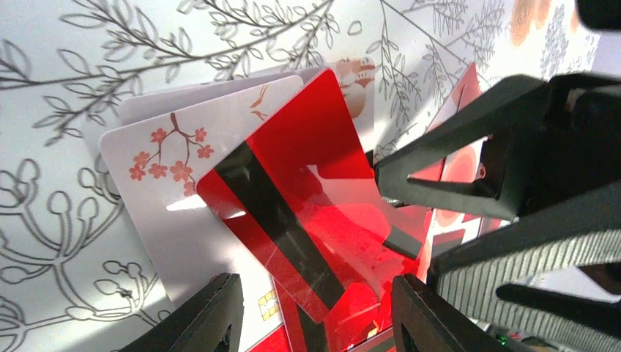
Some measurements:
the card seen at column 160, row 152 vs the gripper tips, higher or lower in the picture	higher
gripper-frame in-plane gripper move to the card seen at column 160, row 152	4 centimeters left; 5 centimeters up
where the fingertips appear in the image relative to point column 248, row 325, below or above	above
